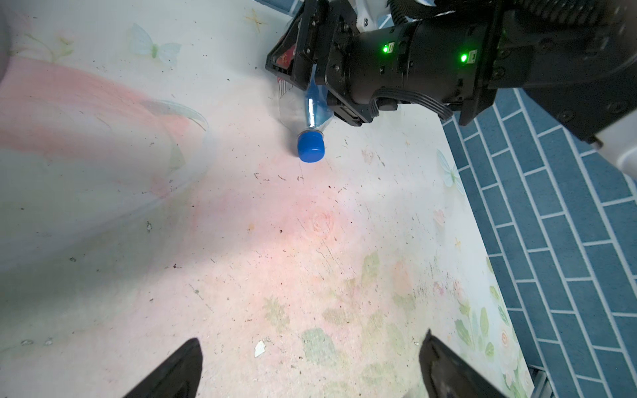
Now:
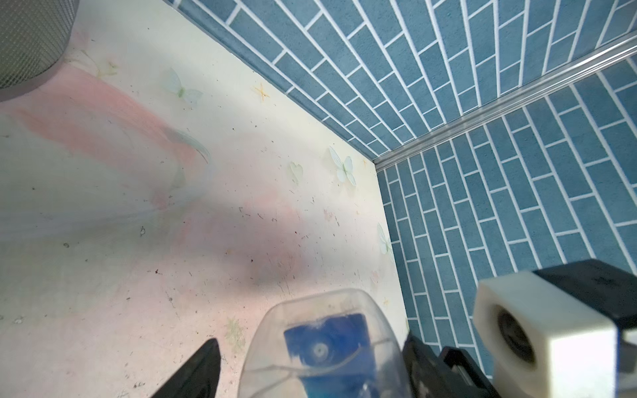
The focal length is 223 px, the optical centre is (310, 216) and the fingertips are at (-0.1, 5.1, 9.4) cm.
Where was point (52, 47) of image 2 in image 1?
out of view
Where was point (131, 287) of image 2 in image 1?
[152, 287]
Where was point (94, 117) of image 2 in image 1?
[62, 111]
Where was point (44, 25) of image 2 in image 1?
out of view
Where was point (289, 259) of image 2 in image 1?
[327, 219]
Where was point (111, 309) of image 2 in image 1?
[137, 314]
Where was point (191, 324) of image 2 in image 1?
[226, 313]
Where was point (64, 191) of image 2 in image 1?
[54, 204]
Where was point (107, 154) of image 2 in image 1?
[89, 151]
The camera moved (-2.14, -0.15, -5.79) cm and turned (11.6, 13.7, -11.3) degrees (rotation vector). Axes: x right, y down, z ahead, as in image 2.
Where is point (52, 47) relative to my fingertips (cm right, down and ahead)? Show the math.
Match in image 1: out of view, so can't triangulate
Depth ≈ 16.7 cm
Right of the camera ≈ -19.2 cm
Down from the camera ≈ -11.9 cm
From the fingertips = (right, down, depth) - fingertips = (-19.2, -11.9, 16.7) - (-0.1, 5.1, 9.4) = (-19.1, -17.0, 7.3) cm
Between the fingers? no
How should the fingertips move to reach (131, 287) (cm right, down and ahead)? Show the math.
Match in image 1: (152, 287)
Lens distortion: small
With the camera's turn undone = (152, 287) rotated by (-11.6, -13.7, 11.3) degrees = (10, 316)
Shift in x = 10 - 131 = -121 px
Pixels from centre = 10 - 310 = -300 px
Depth = (focal length * move right - pixels from centre * move ahead) / shift = (223 * (-2.14) - (-300) * (-5.79)) / (-121) = (-477.22 - 1737) / (-121) = -2214.22 / (-121) = 18.3 cm
Right of the camera ≈ -14.6 cm
Down from the camera ≈ 5.3 cm
From the fingertips = (right, down, depth) - fingertips = (-14.6, 5.3, 18.3) - (-0.1, 5.1, 9.4) = (-14.5, 0.2, 8.9) cm
Between the fingers? no
